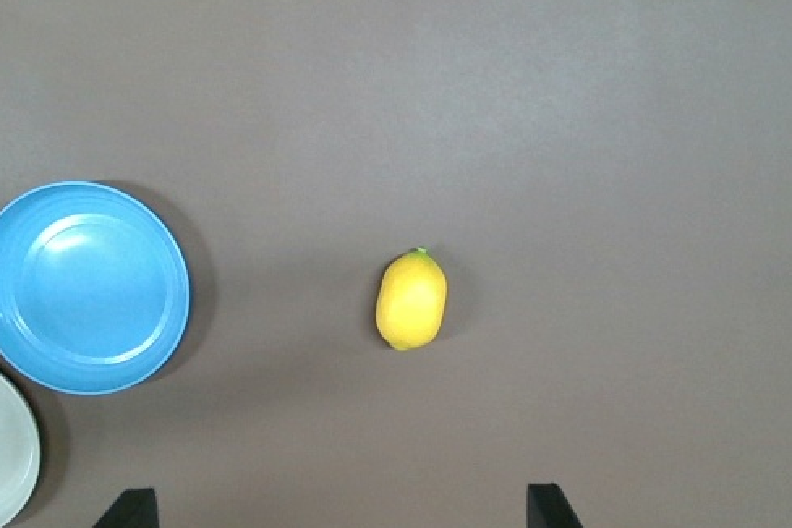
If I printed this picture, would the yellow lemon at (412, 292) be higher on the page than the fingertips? Yes.
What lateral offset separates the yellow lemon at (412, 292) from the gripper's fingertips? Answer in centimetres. About 3.6 centimetres right, I think.
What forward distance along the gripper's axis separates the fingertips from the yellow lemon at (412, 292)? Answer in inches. Close to 14.2 inches.
